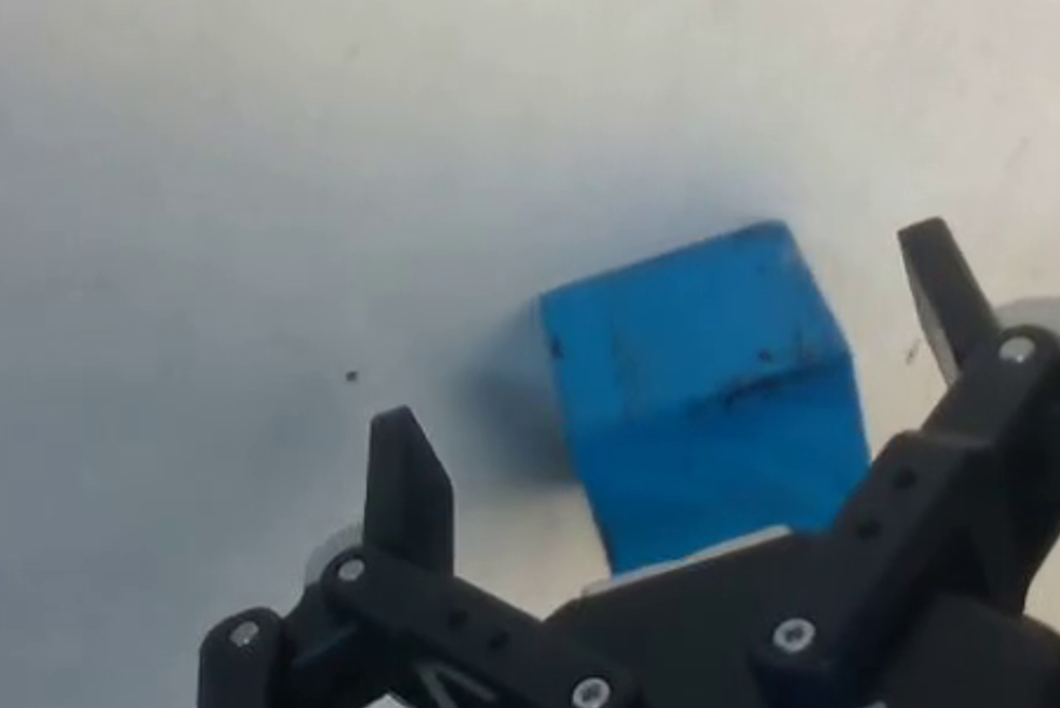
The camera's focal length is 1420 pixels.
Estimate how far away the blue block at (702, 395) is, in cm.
23.4
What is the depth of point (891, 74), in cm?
25.9
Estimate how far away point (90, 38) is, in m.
0.247
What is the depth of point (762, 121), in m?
0.263
